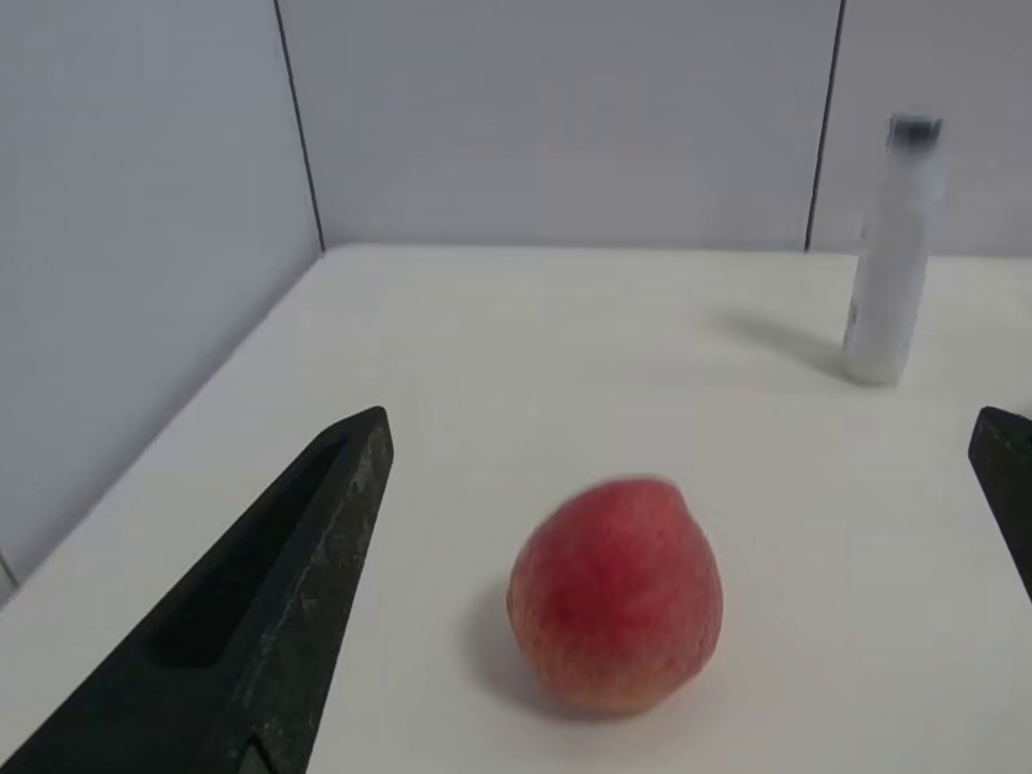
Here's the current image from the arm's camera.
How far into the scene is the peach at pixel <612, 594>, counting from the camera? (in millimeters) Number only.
240
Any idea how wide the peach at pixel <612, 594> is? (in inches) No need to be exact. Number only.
3
